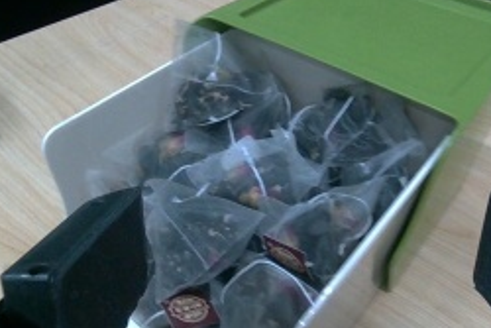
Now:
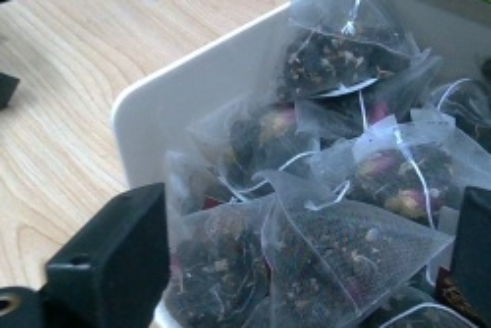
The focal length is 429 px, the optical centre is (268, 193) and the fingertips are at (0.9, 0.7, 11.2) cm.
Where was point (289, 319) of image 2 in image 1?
[168, 279]
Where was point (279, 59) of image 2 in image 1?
[171, 99]
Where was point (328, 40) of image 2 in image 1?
[202, 85]
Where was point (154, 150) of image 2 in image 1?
[78, 170]
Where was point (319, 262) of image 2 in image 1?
[182, 238]
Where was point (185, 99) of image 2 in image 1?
[100, 132]
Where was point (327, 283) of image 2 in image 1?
[192, 253]
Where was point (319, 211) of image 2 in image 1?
[182, 203]
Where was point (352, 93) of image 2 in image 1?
[223, 121]
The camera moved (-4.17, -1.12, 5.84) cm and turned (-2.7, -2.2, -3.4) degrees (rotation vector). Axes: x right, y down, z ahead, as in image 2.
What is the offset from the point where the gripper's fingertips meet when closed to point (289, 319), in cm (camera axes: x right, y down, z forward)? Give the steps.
Same point in image 1: (168, 279)
Lens distortion: small
Corrected for the turn = (168, 279) rotated by (2.7, 2.2, 3.4) degrees = (182, 252)
Disparity in x = 182 - 289 = -107 px
Pixels from centre = 182 - 268 = -86 px
Depth = (focal length · move right - pixels from centre · move ahead) / disparity = (429 · (-4.17) - (-86) · 5.84) / (-107) = (-1788.93 - (-502.24)) / (-107) = -1286.69 / (-107) = 12.0 cm
Right of the camera = (x - centre x) · depth / focal length = (289 - 268) · 12.0 / 429 = 0.6 cm
Down from the camera = (y - centre y) · depth / focal length = (319 - 193) · 12.0 / 429 = 3.5 cm
Offset = (right, down, depth) - fingertips = (0.6, 3.5, 12.0) - (0.9, 0.7, 11.2) = (-0.3, 2.8, 0.8) cm
If I closed now, would that point be between the fingertips? no
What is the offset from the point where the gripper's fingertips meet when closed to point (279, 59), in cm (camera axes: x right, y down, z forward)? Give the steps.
Same point in image 1: (171, 99)
Lens distortion: small
Corrected for the turn = (171, 99) rotated by (2.7, 2.2, 3.4) degrees = (193, 73)
Disparity in x = 193 - 279 = -86 px
Pixels from centre = 193 - 268 = -75 px
Depth = (focal length · move right - pixels from centre · move ahead) / disparity = (429 · (-4.17) - (-75) · 5.84) / (-86) = (-1788.93 - (-438)) / (-86) = -1350.93 / (-86) = 15.7 cm
Right of the camera = (x - centre x) · depth / focal length = (279 - 268) · 15.7 / 429 = 0.4 cm
Down from the camera = (y - centre y) · depth / focal length = (59 - 193) · 15.7 / 429 = -4.9 cm
Offset = (right, down, depth) - fingertips = (0.4, -4.9, 15.7) - (0.9, 0.7, 11.2) = (-0.5, -5.6, 4.5) cm
If I closed now, would that point be between the fingertips? no
